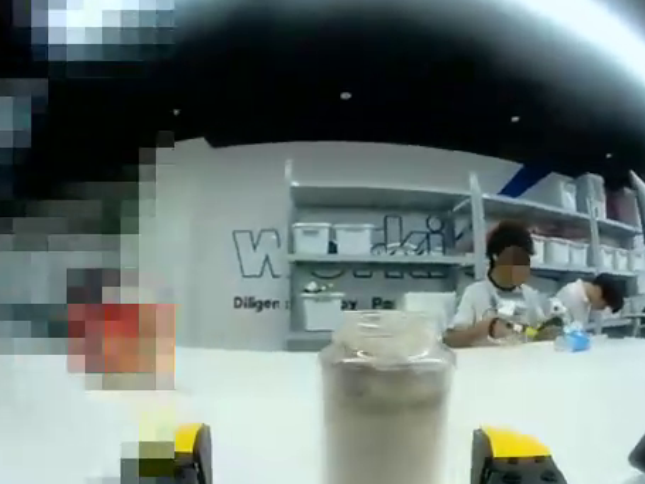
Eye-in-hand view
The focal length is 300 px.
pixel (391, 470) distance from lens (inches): 4.2
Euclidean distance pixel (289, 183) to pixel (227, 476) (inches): 81.6
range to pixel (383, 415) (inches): 4.5
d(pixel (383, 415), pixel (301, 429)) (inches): 12.0
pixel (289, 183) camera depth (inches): 85.8
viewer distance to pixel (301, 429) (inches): 13.9
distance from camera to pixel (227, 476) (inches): 8.7
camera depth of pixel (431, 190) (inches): 88.6
